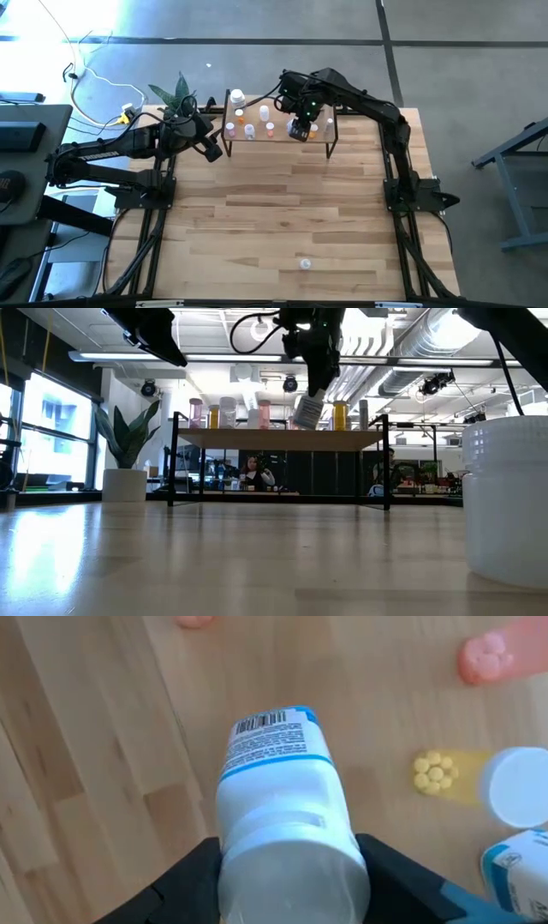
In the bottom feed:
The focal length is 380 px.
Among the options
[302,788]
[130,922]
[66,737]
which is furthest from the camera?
[66,737]

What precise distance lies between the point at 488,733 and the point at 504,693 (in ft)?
0.064

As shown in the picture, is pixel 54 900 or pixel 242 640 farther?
pixel 54 900

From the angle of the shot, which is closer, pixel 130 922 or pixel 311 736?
pixel 130 922

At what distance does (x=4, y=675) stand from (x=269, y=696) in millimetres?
249

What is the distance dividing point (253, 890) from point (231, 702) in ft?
0.339

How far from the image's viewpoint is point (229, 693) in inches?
6.71

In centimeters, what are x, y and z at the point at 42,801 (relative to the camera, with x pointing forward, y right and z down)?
(30.2, -19.7, 2.6)

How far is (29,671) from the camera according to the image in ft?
0.957

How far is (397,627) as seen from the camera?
172mm

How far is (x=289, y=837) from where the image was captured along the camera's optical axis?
0.275 feet

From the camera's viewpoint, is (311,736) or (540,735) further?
(540,735)

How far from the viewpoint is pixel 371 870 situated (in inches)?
3.45

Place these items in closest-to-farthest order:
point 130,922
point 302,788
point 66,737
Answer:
point 130,922, point 302,788, point 66,737

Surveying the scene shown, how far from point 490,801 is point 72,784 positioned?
300mm

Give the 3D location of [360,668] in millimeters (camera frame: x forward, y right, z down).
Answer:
(172, 38, -45)

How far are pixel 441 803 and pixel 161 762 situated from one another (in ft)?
0.717

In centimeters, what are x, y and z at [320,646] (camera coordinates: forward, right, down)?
(16.9, 2.1, -5.4)

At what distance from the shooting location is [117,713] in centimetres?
30.3

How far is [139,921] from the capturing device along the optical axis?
5.8cm

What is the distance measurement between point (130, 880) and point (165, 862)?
3.5 cm

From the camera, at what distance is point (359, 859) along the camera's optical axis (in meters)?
0.085

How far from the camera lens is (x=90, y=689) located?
298mm
